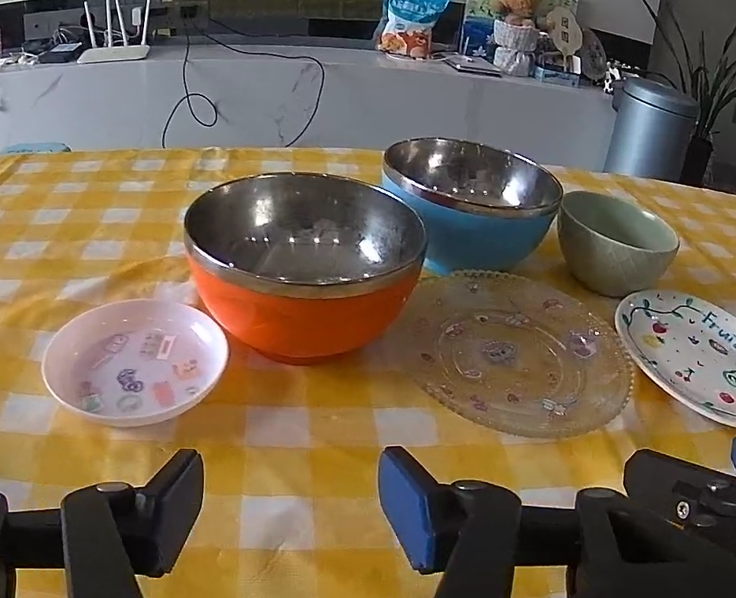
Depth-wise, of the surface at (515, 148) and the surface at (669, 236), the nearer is the surface at (669, 236).
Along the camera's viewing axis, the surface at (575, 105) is 166 centimetres out.
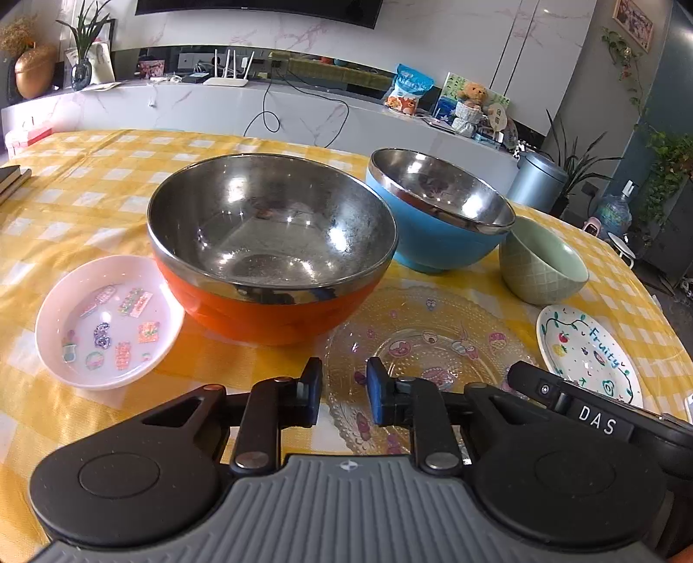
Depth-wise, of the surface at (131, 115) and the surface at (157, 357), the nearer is the surface at (157, 357).
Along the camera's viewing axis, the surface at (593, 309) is 30 centimetres out.
